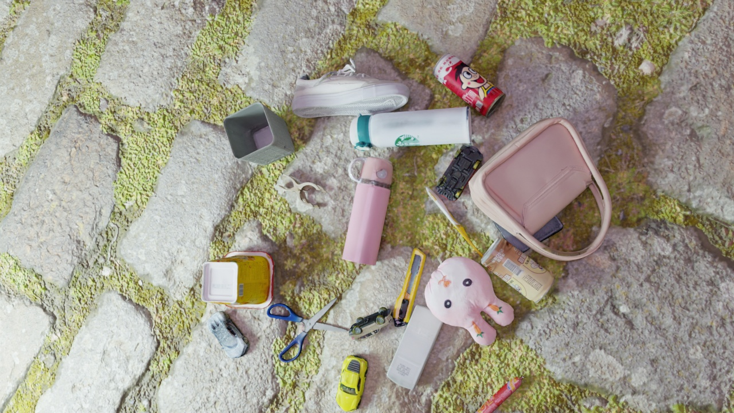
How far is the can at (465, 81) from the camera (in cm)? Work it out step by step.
Opposite edges: (438, 60), (497, 107)
Real size across the line of sight ~ 13.7 cm
Apparent size = sqrt((497 - 438)**2 + (107 - 60)**2) = 75 px
Focal length ~ 530 px
Distance = focal length * real size / apparent size = 530 * 13.7 / 75 = 96.8 cm
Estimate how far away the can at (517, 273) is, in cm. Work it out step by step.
Opposite edges: (488, 248), (547, 291)
Real size across the line of sight ~ 12.6 cm
Apparent size = sqrt((547 - 488)**2 + (291 - 248)**2) = 73 px
Distance = focal length * real size / apparent size = 530 * 12.6 / 73 = 91.5 cm
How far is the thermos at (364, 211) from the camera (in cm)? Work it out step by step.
Opposite edges: (371, 157), (364, 264)
Real size across the line of sight ~ 20.1 cm
Apparent size = sqrt((371 - 364)**2 + (264 - 157)**2) = 107 px
Distance = focal length * real size / apparent size = 530 * 20.1 / 107 = 99.6 cm
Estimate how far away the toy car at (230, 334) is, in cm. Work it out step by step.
Opposite edges: (212, 314), (243, 355)
Real size across the line of sight ~ 10.2 cm
Apparent size = sqrt((243 - 212)**2 + (355 - 314)**2) = 51 px
Distance = focal length * real size / apparent size = 530 * 10.2 / 51 = 106.0 cm
